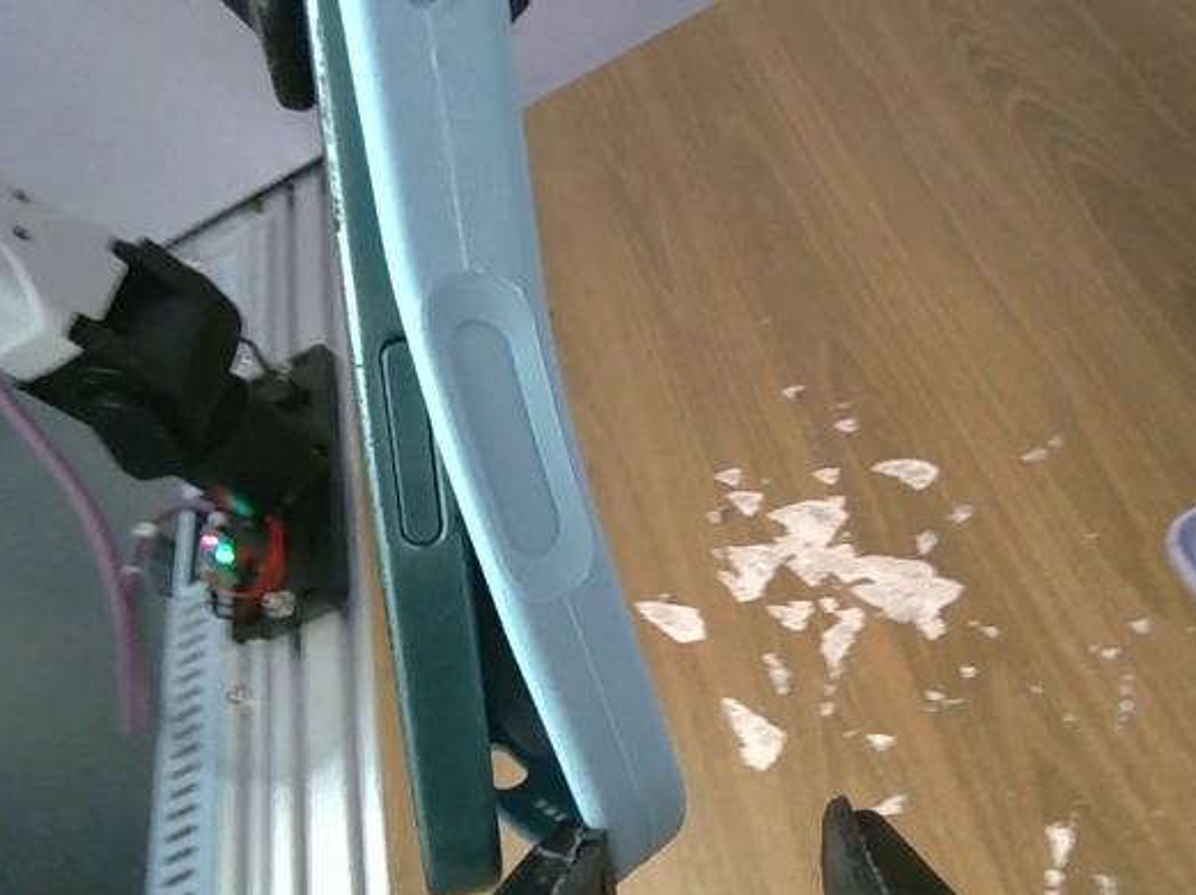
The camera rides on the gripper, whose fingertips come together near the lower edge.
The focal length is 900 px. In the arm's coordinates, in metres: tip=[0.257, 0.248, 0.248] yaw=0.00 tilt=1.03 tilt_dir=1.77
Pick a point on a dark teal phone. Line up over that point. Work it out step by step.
Dark teal phone: pixel (416, 595)
Where the gripper would land: (722, 863)
Offset right in the picture ≈ -0.013 m
Offset up in the picture ≈ 0.015 m
Picture right, in the arm's axes = (cos(yaw), sin(yaw)) = (cos(0.00), sin(0.00)) = (1.000, 0.000)
Picture up, in the arm's axes = (-sin(yaw), cos(yaw)) = (0.000, 1.000)
Move = offset right × picture right + offset up × picture up = -0.013 × (1.000, 0.000) + 0.015 × (0.000, 1.000) = (-0.013, 0.015) m
Goal = tip + move = (0.257, 0.248) + (-0.013, 0.015) = (0.244, 0.263) m
Length of the move = √((-0.013)² + 0.015²) = 0.01985 m
Lined up to begin with (within 0.02 m)? 0.01985 < 0.02, so yes
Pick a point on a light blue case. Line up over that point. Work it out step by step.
Light blue case: pixel (531, 506)
Where the gripper would land: (722, 863)
Offset right in the picture ≈ -0.003 m
Offset up in the picture ≈ 0.021 m
Picture right, in the arm's axes = (cos(yaw), sin(yaw)) = (cos(0.00), sin(0.00)) = (1.000, 0.000)
Picture up, in the arm's axes = (-sin(yaw), cos(yaw)) = (0.000, 1.000)
Move = offset right × picture right + offset up × picture up = -0.003 × (1.000, 0.000) + 0.021 × (0.000, 1.000) = (-0.003, 0.021) m
Goal = tip + move = (0.257, 0.248) + (-0.003, 0.021) = (0.254, 0.269) m
Length of the move = √((-0.003)² + 0.021²) = 0.021 m
Lined up to begin with (within 0.02 m)? 0.021 ≥ 0.02, so no
